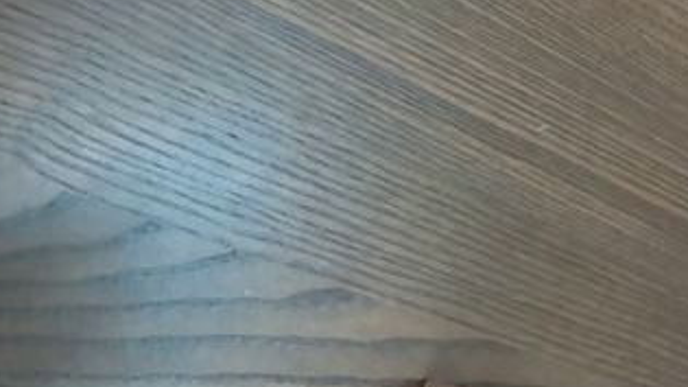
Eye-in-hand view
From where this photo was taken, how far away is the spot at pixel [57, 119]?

About 0.235 m from the camera.

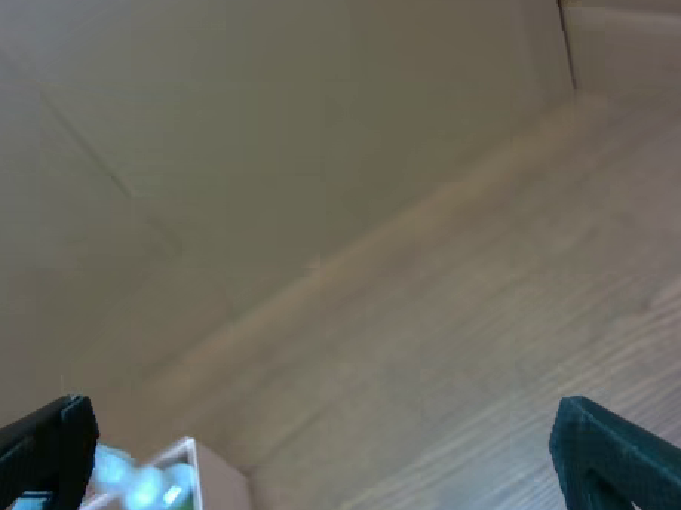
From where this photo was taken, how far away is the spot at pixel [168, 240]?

About 0.682 m from the camera.

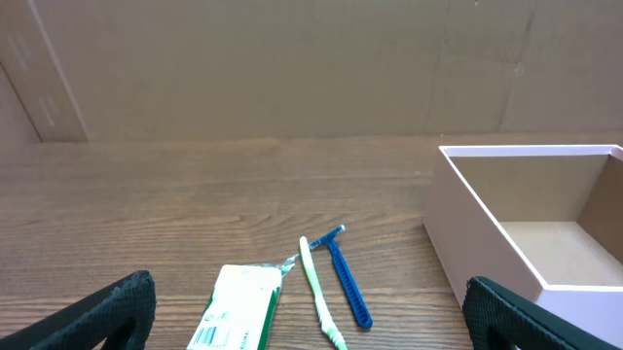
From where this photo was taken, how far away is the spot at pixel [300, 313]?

About 0.279 m from the camera.

